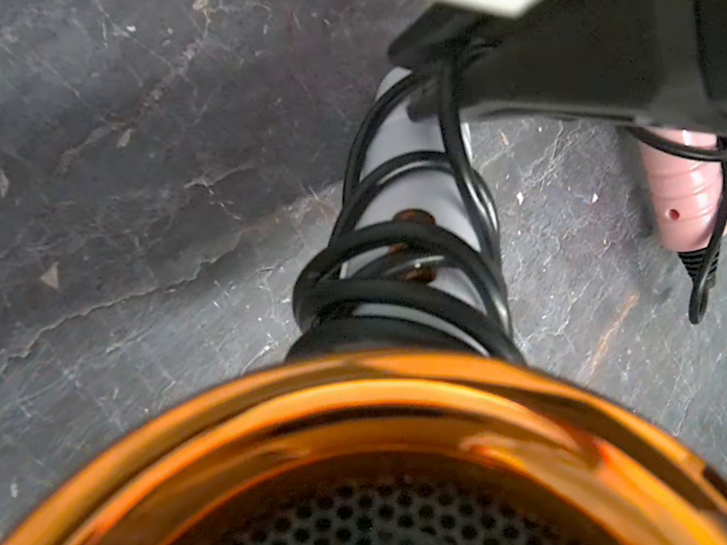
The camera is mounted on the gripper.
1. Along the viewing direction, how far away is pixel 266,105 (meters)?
Approximately 0.200 m.
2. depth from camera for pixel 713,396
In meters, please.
Maybe 0.343 m.
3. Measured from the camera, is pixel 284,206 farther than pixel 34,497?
yes
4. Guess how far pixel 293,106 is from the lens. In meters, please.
It's about 0.205 m away.
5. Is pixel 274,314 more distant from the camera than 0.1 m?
yes
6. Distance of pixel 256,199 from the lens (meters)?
The depth is 0.196 m.
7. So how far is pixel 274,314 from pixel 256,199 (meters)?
Looks like 0.034 m.
